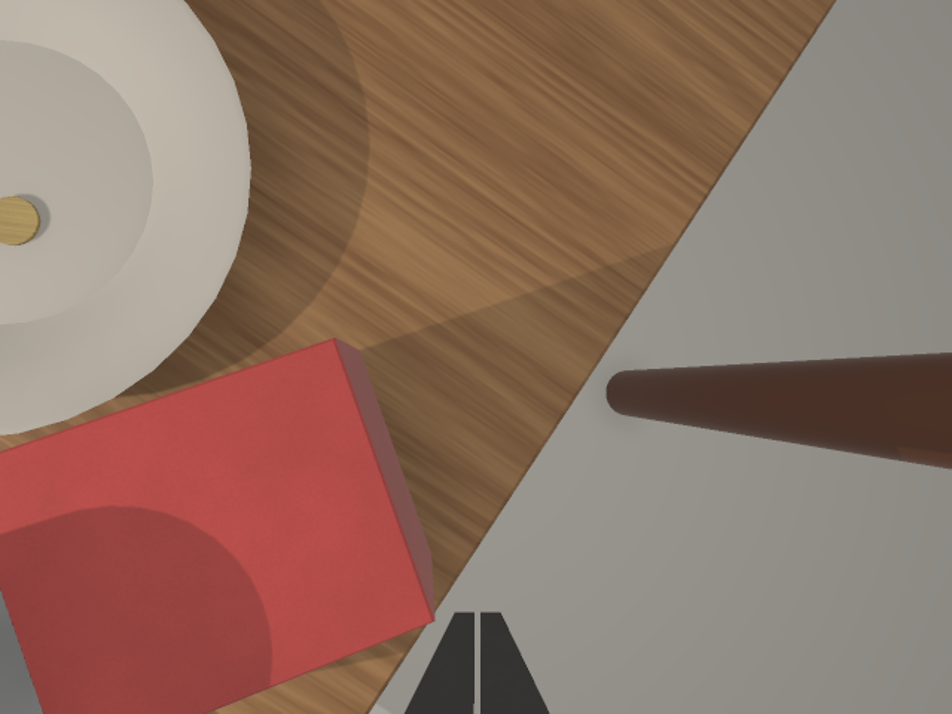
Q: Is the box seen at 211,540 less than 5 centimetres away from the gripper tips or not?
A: no
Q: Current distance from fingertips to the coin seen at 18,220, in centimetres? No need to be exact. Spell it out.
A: twenty-four centimetres
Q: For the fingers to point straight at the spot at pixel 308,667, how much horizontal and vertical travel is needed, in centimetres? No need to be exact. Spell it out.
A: five centimetres to the left, five centimetres down
